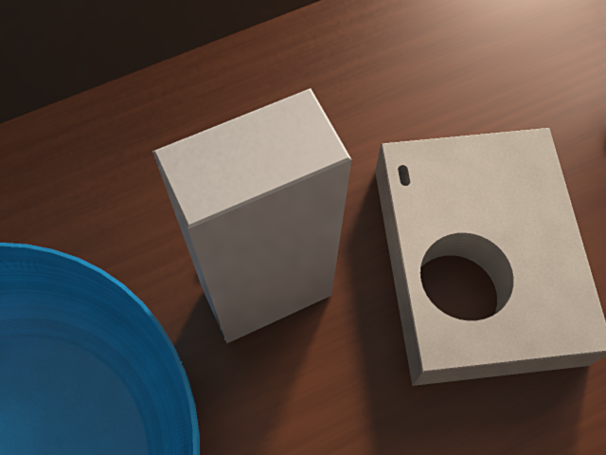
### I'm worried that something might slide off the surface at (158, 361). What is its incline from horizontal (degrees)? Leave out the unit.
57

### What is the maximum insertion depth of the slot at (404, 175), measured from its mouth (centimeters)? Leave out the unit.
0.7

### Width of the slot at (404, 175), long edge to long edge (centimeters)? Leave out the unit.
0.5

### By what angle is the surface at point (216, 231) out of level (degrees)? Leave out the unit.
90

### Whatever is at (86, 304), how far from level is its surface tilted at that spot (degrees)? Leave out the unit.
55

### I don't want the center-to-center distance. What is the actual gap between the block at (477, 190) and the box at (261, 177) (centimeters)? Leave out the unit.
3.0

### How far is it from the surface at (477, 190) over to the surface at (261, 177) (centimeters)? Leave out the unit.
14.4

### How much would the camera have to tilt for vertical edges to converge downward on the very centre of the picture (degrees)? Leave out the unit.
24

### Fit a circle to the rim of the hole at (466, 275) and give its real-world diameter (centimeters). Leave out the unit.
4.0

